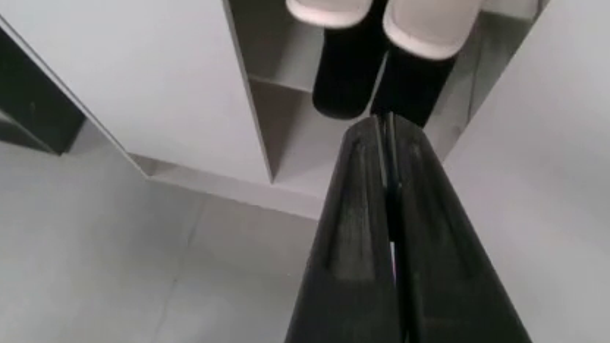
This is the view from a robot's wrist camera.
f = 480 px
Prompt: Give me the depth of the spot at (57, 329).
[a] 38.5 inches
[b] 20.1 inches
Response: [a] 38.5 inches

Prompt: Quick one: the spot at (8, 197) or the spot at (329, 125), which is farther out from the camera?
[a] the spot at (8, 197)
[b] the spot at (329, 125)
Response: [a] the spot at (8, 197)

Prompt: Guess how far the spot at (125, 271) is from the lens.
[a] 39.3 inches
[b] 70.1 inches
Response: [a] 39.3 inches

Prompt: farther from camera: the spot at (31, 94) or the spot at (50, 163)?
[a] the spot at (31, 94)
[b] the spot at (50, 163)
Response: [b] the spot at (50, 163)

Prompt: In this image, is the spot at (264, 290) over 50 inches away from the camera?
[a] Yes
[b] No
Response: [b] No

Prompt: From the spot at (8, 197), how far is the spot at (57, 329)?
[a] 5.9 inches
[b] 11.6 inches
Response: [b] 11.6 inches

